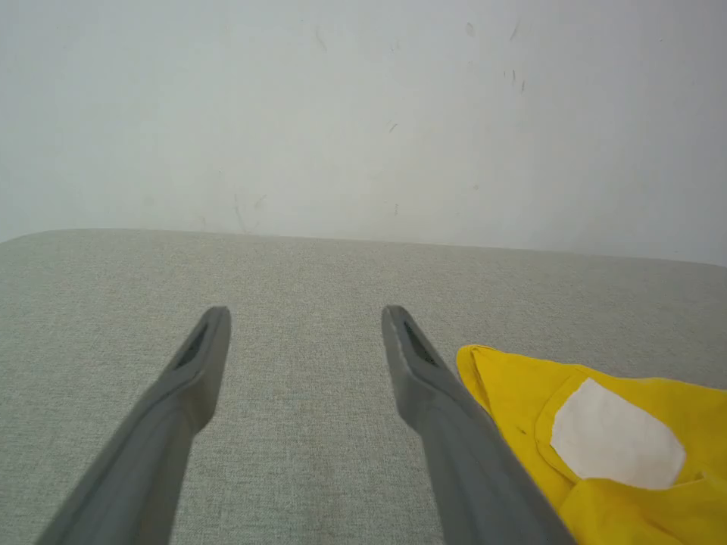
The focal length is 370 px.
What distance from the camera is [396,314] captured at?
0.099 metres

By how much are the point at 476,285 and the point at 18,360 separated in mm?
381

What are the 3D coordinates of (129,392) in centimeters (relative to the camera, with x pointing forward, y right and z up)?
(21.9, -14.6, -7.6)

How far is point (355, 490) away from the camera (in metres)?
0.194

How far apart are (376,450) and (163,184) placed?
1.723ft

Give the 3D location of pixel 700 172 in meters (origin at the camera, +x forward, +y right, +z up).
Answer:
(0.675, 0.575, 0.171)

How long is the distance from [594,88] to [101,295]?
700 mm

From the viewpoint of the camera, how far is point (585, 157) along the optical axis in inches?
24.87

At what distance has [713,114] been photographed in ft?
2.044

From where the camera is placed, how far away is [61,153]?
0.505 metres

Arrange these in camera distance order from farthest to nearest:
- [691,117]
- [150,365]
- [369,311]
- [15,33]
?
[691,117] > [15,33] > [369,311] > [150,365]

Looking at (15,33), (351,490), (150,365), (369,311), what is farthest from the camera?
(15,33)

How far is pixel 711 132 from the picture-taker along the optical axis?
640 millimetres

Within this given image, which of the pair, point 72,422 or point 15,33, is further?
point 15,33

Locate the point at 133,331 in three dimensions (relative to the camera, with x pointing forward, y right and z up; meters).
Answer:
(0.266, -0.174, -0.045)

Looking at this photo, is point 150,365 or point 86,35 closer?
point 150,365

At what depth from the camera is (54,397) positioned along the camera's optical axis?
0.687 feet

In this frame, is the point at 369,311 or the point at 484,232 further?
the point at 484,232

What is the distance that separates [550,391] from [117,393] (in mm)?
268

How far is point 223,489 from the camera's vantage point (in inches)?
7.21

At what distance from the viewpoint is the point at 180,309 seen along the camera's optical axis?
0.969 feet

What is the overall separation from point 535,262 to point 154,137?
543mm

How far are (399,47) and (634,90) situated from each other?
369mm
